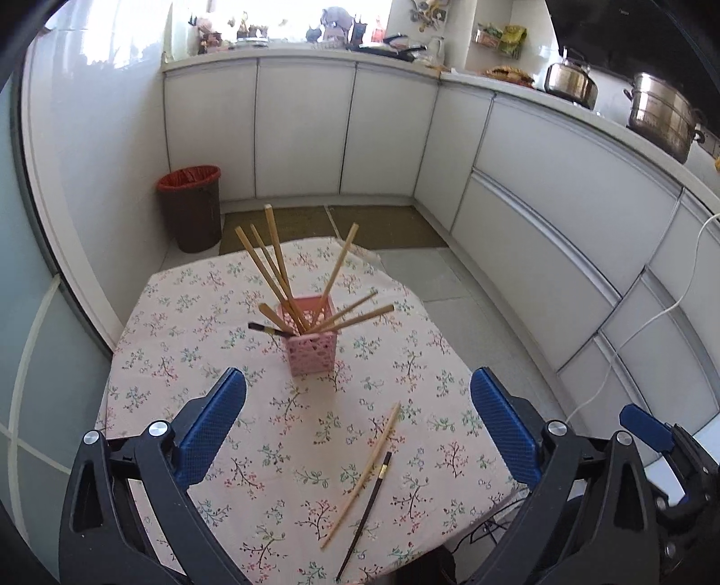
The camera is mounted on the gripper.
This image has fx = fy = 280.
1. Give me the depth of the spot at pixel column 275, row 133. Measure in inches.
Roughly 39.3 in.
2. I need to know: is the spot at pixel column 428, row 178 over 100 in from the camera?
no
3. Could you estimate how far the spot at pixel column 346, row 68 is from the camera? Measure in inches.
About 34.0 in from the camera.
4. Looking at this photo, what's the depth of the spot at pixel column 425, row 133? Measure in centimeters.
117.4 cm.
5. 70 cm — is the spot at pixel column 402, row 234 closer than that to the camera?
no
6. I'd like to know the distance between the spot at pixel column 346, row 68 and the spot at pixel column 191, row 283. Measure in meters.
Around 1.021 m, point to point.
